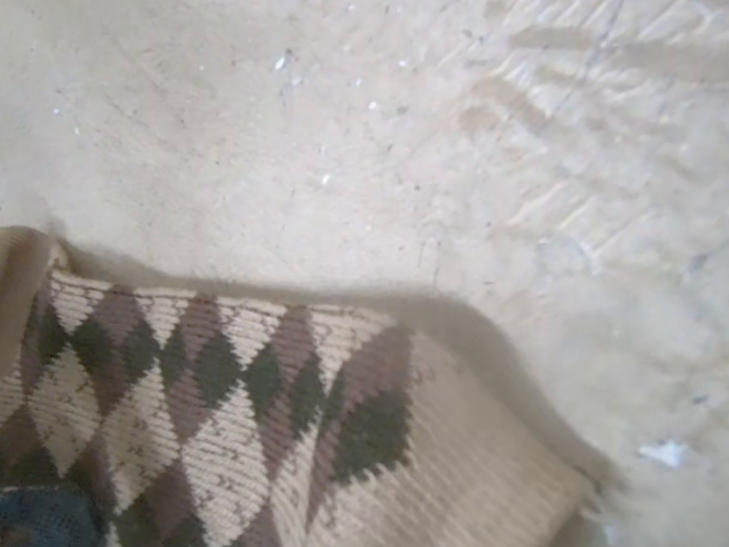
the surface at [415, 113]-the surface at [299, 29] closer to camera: The surface at [415, 113].
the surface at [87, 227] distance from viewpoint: 17.2 cm.
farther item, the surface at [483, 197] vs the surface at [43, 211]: The surface at [43, 211].
